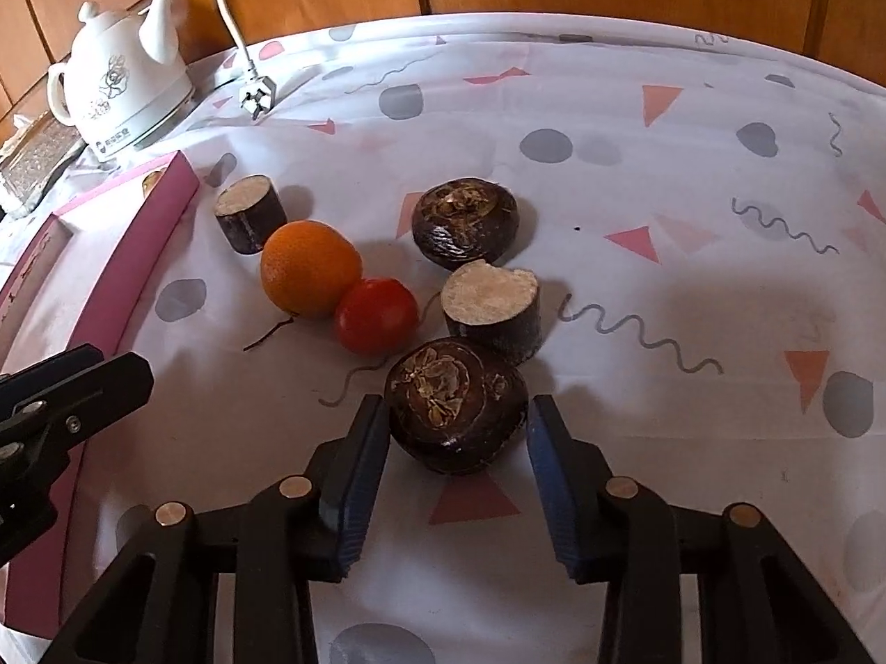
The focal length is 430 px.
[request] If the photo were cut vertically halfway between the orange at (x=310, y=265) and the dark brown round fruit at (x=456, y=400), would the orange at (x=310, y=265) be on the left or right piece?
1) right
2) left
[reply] 2
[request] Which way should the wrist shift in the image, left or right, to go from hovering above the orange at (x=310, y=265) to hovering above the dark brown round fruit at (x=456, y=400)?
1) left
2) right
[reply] 2
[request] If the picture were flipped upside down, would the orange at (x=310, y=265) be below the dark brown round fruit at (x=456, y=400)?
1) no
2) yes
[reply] 2
